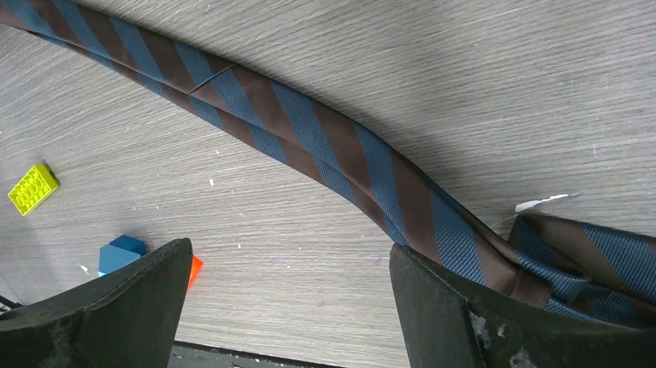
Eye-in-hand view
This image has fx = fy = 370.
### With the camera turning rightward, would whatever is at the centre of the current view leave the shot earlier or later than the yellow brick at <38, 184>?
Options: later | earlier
later

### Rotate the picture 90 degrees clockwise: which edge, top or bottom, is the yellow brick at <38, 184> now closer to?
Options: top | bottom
top

